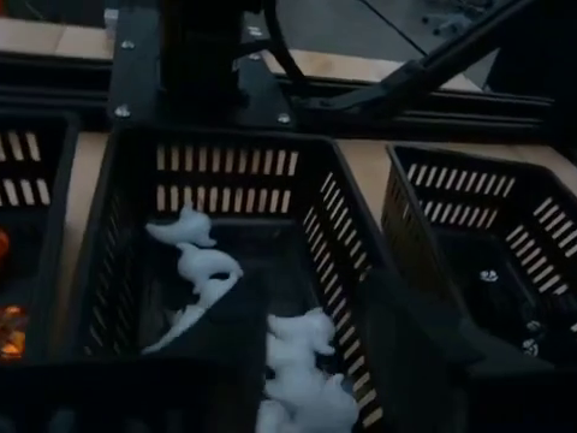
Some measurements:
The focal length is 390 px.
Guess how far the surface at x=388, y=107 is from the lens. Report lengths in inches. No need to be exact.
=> Around 12 inches.
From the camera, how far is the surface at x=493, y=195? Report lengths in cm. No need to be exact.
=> Around 25 centimeters.
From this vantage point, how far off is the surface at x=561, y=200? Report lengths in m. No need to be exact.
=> Around 0.22 meters.
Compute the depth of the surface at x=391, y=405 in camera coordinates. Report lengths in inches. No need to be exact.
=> Around 3 inches.
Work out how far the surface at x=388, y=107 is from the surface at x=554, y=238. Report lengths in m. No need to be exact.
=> Around 0.15 meters.
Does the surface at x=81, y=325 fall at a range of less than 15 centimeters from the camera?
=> Yes.
